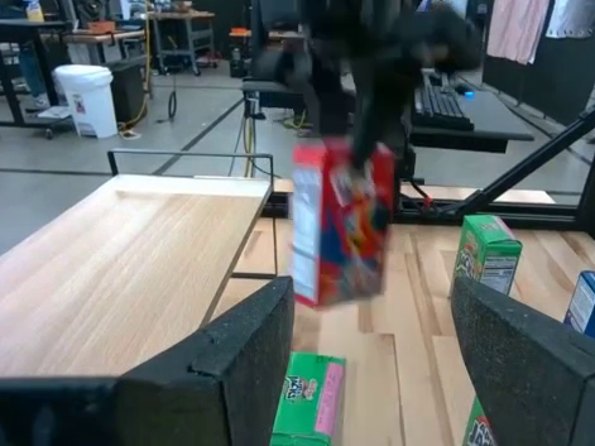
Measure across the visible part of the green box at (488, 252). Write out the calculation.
Real size ≈ 7.1 cm
Edge pixels: (460, 244), (517, 260)
Apparent size = √((517 - 460)² + (260 - 244)²) = 59 px
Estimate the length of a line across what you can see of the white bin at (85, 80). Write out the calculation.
Real size ≈ 59.1 cm
Edge pixels: (82, 66), (89, 135)
Apparent size = √((89 - 82)² + (135 - 66)²) = 69 px
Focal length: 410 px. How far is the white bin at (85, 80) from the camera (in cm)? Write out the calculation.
Distance from the camera = focal length · real size / apparent size = 410 · 59.1 / 69 = 351.2 cm
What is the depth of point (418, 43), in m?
0.26
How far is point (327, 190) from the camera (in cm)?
29.2
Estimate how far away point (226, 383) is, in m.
0.06
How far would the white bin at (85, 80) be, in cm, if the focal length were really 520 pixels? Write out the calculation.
Distance from the camera = focal length · real size / apparent size = 520 · 59.1 / 69 = 445.4 cm
